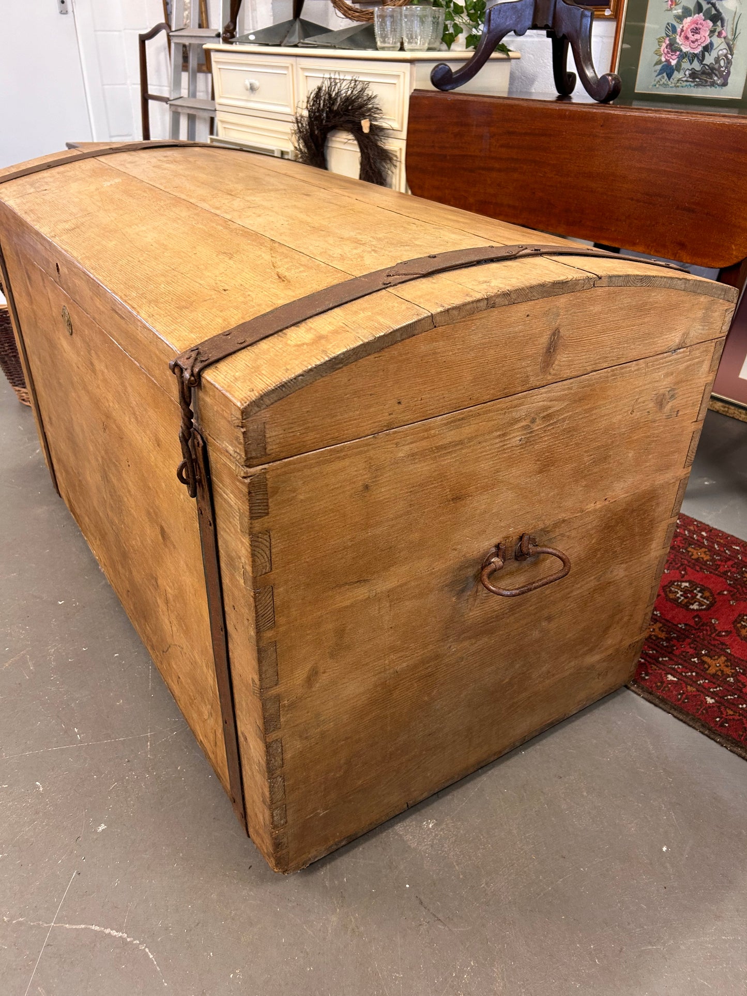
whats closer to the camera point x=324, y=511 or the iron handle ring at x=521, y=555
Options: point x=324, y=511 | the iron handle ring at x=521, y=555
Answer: point x=324, y=511
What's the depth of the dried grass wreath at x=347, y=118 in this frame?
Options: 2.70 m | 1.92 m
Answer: 2.70 m
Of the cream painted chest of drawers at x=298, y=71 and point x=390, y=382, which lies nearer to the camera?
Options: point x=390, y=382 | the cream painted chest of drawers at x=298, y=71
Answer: point x=390, y=382
